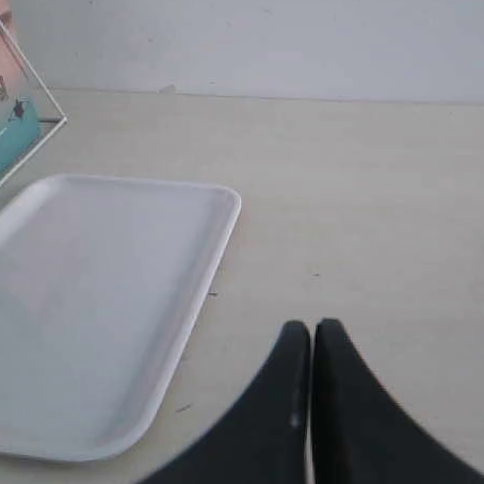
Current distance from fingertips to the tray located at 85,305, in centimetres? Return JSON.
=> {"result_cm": 29.8}
